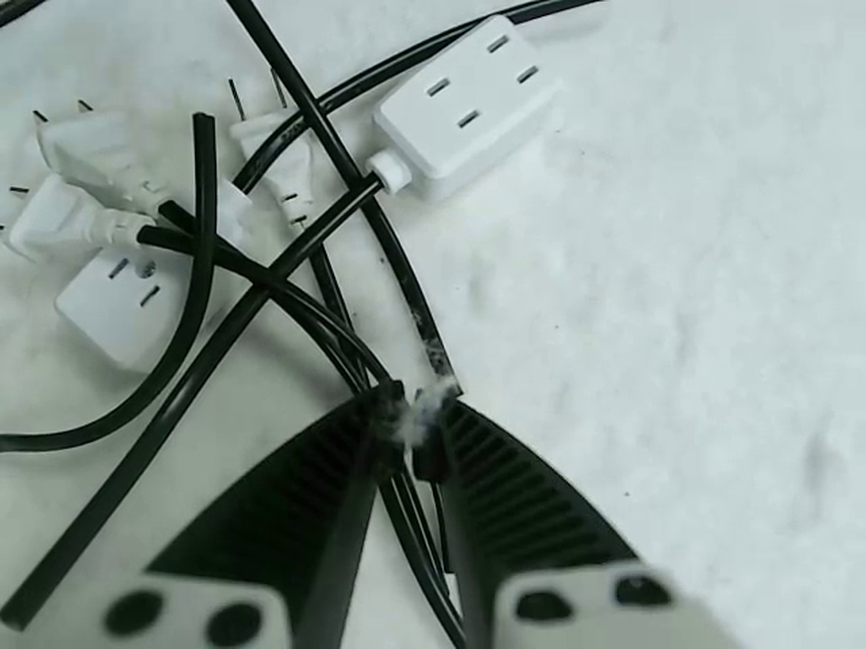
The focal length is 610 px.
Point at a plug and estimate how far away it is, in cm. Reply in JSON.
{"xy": [479, 100], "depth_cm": 16.4}
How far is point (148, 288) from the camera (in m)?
0.164
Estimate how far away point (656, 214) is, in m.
0.181
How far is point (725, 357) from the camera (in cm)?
17.3
